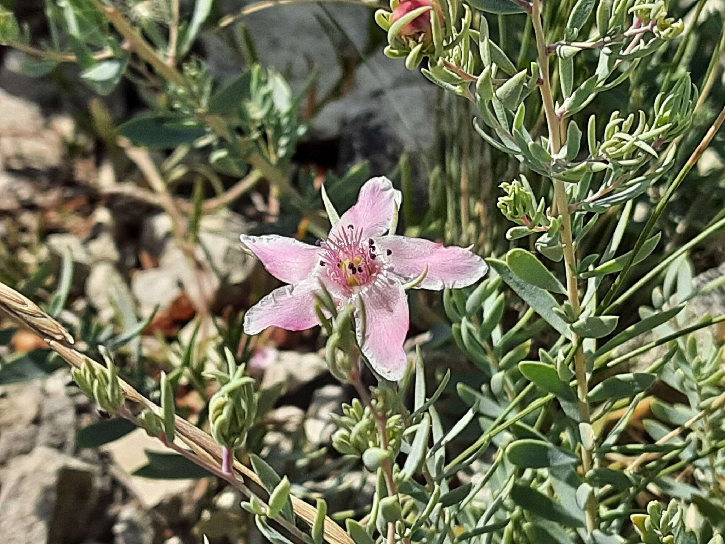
> Estimate the camera's range to the pink flower at x=358, y=276. I need it in centimeters. A rough figure will do.
19
> Check whether the pink flower at x=358, y=276 measures more than 5 centimetres from side to side. Return a boolean.
false
> How far away does the pink petal at x=435, y=260 sit from the point where this was shot (centimeters)? A rough figure will do.
19
